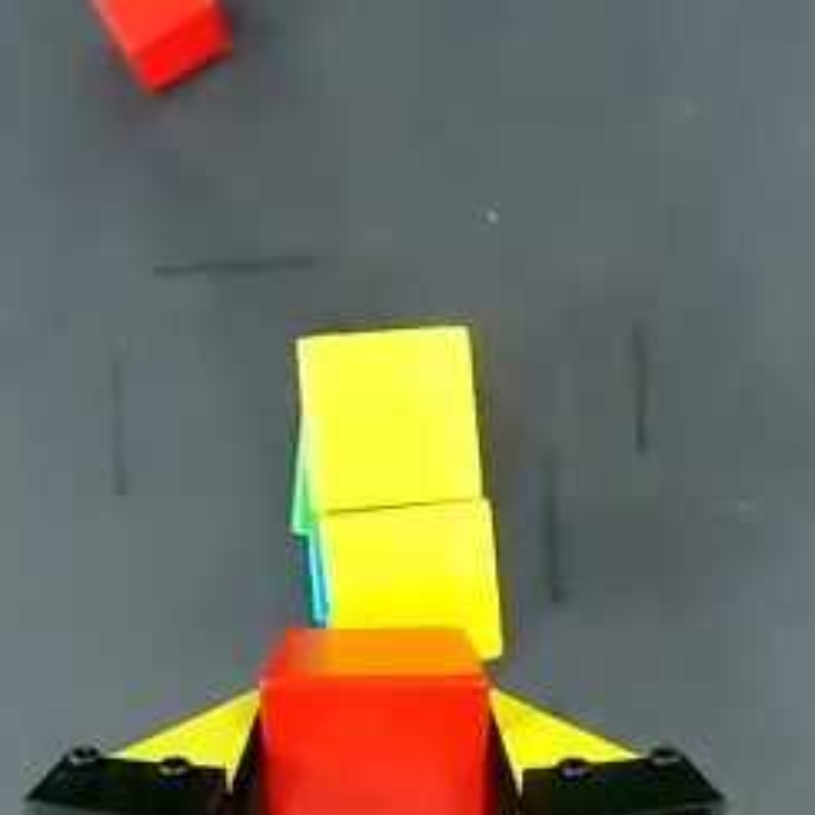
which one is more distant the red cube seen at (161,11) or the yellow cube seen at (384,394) The red cube
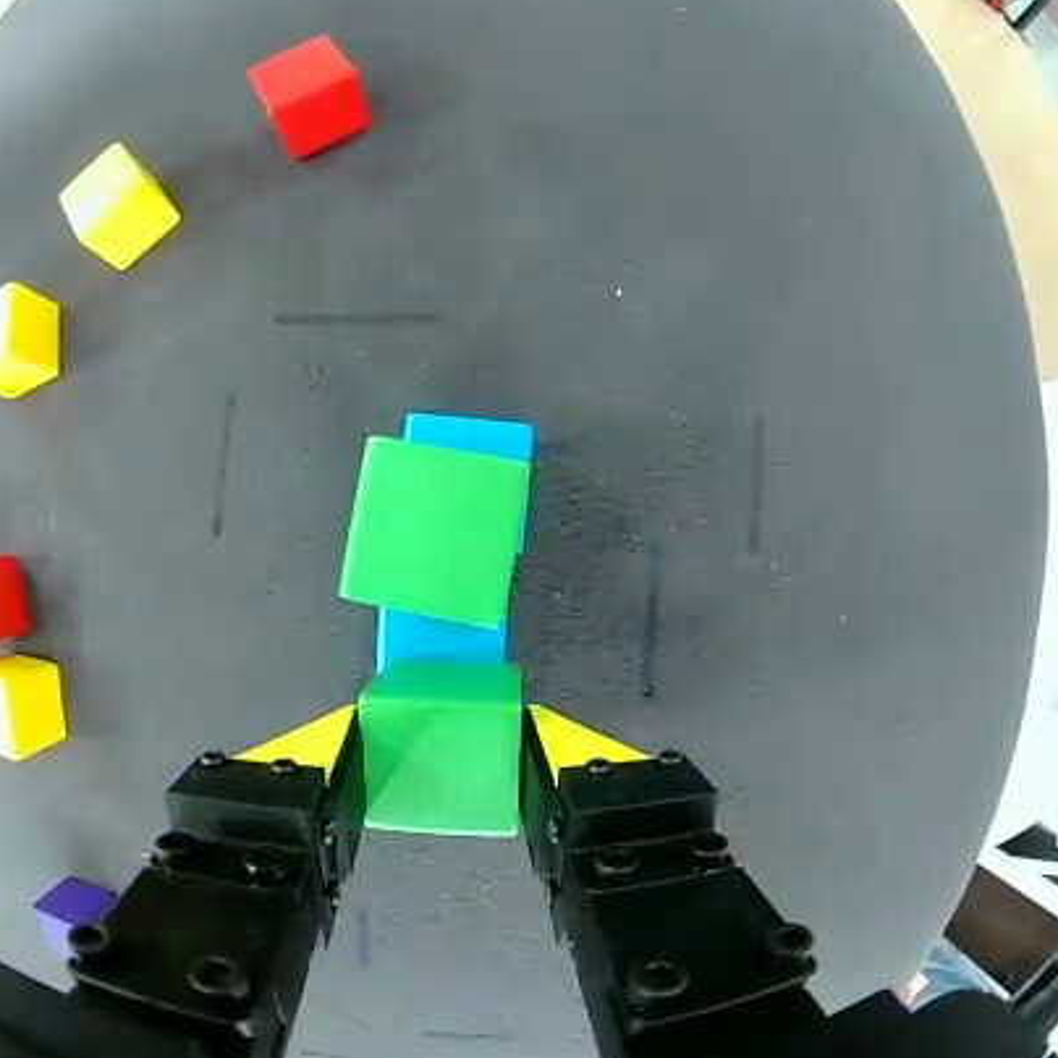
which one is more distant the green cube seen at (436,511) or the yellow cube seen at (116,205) The yellow cube
